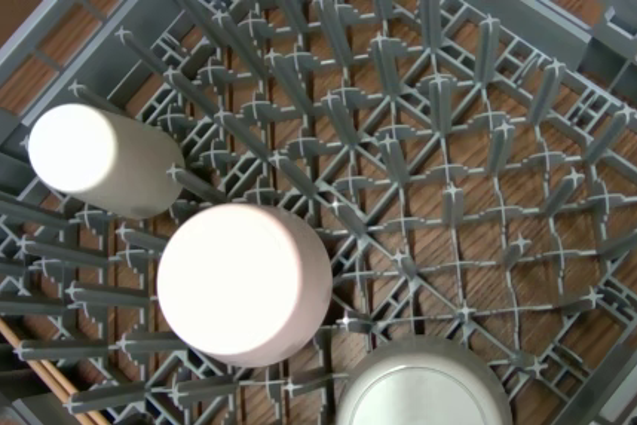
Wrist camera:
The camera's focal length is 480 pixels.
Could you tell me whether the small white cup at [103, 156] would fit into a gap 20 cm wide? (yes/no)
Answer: yes
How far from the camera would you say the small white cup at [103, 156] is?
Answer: 30.3 cm
